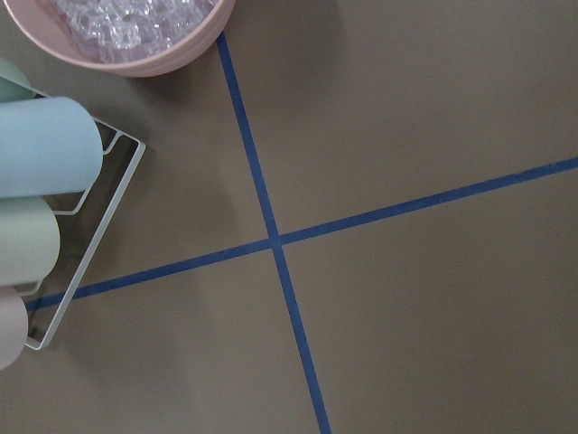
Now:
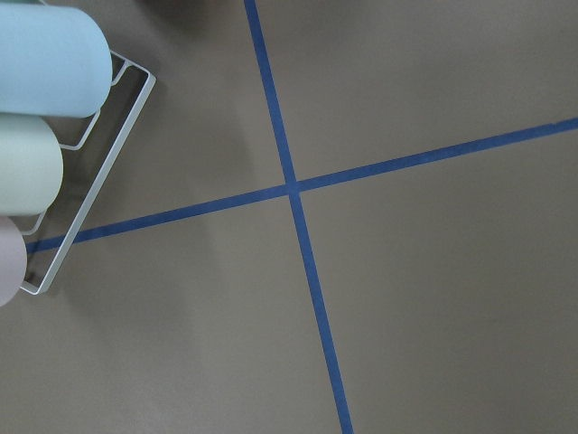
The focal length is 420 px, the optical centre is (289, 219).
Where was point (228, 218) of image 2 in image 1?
[216, 272]
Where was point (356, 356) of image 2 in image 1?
[341, 400]
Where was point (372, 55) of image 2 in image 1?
[344, 116]
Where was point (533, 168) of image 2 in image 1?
[499, 216]
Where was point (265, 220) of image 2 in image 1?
[251, 272]
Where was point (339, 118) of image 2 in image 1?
[316, 176]
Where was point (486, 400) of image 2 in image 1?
out of view
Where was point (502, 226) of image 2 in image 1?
[473, 271]
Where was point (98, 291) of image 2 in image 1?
[97, 345]
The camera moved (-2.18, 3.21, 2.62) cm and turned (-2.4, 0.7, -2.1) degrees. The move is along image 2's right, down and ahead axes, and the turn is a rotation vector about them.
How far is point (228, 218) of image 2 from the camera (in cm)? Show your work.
Match in image 1: (216, 272)
Lens distortion: small
Without the rotation = (216, 272) rotated by (2.4, -0.7, 2.1) degrees = (209, 252)
Shift in y = 252 − 218 = 34 px
Pixels from centre = 252 − 219 = 33 px
Depth = (focal length × move down − pixels from centre × move ahead) ÷ shift = (420 × 3.21 − 33 × 2.62) ÷ 34 = (1348.2 − 86.46) ÷ 34 = 1261.74 ÷ 34 = 37.1 cm
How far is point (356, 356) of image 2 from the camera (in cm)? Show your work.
Match in image 1: (341, 400)
Lens distortion: small
Without the rotation = (341, 400) rotated by (2.4, -0.7, 2.1) degrees = (329, 381)
Shift in x = 329 − 356 = -27 px
Pixels from centre = 329 − 289 = 40 px
Depth = (focal length × move right − pixels from centre × move ahead) ÷ shift = (420 × (-2.18) − 40 × 2.62) ÷ (-27) = (-915.6 − 104.8) ÷ (-27) = -1020.4 ÷ (-27) = 37.8 cm
